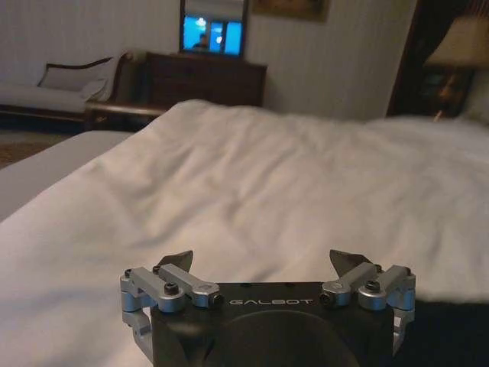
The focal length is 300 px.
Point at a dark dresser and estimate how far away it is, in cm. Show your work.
Pixel: (179, 78)
Endpoints: (148, 79), (264, 85)
Span in the image = sqrt((264 - 148)^2 + (85 - 79)^2) = 116 px
Physical span ≈ 112.4 cm
Distance = focal length * physical span / span in the image = 300 * 112.4 / 116 = 290.7 cm
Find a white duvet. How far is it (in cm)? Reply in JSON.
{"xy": [258, 190], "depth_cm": 57.3}
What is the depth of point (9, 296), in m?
0.24
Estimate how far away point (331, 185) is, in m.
0.62
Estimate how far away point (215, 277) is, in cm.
32.7
